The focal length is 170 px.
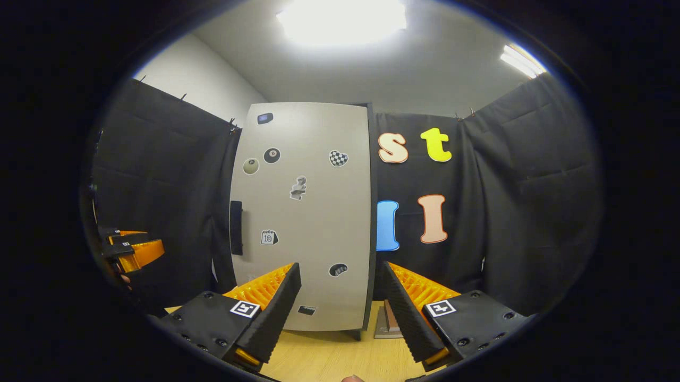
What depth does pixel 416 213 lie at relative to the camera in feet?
2.59

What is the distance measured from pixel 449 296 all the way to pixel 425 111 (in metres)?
1.29

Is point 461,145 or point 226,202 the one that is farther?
point 226,202

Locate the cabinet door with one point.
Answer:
(303, 212)

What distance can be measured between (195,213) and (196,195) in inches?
5.57

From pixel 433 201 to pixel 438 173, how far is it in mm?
180

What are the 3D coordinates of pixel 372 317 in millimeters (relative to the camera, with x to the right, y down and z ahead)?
(123, 545, 494)

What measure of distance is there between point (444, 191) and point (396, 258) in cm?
47.1

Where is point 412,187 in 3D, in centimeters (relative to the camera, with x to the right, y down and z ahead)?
(36.9, -4.3, 81.9)

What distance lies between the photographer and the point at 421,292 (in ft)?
0.29

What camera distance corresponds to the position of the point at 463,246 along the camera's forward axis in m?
0.67

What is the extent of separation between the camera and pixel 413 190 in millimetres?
814

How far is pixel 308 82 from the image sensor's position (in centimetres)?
204.2

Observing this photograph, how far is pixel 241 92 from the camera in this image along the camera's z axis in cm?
175.1

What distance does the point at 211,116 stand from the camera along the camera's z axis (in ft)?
3.36

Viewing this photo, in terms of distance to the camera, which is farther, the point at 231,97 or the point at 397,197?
the point at 231,97

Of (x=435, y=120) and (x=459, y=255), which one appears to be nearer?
(x=459, y=255)

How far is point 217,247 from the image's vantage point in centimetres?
91.6
